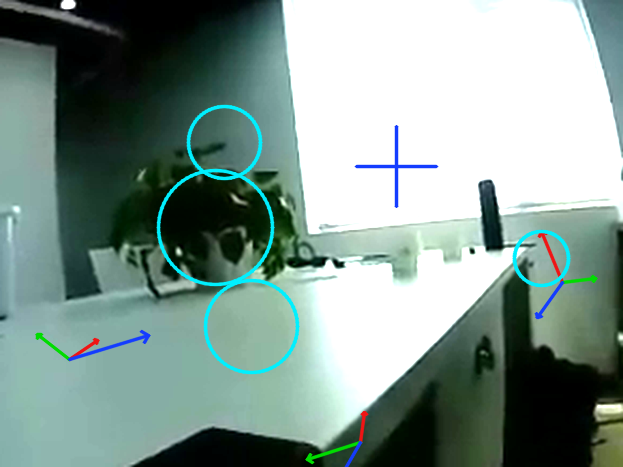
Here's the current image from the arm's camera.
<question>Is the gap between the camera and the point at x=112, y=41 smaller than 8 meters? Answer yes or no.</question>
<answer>yes</answer>
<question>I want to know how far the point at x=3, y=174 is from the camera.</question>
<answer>about 2.49 meters</answer>
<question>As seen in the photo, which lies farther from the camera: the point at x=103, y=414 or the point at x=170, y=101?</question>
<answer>the point at x=170, y=101</answer>
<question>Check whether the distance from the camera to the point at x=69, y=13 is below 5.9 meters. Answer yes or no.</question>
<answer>yes</answer>
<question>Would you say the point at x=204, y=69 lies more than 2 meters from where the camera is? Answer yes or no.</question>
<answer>yes</answer>
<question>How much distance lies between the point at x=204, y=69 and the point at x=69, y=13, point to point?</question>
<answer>about 1.14 meters</answer>
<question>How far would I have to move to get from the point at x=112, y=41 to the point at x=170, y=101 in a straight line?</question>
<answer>about 1.04 meters</answer>
